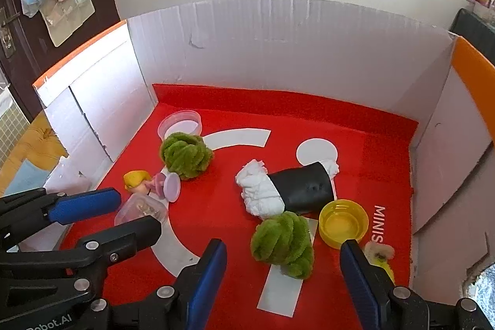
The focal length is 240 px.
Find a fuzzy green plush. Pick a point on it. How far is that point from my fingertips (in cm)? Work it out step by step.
Where the fingertips would meet: pixel (283, 250), depth ≈ 12.9 cm
Fuzzy green plush: pixel (280, 241), depth ≈ 12.0 cm
Forward = object depth - fingertip depth = 12.0 - 12.9 = -0.9 cm
Right of the fingertips ≈ -0.2 cm
Down from the fingertips ≈ -0.7 cm
Total distance = √(forward² + right² + down²) = √((-0.9)² + (-0.2)² + (-0.7)²) = 1.2 cm
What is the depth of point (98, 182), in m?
0.177
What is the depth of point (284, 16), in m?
0.142
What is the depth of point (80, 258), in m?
0.073
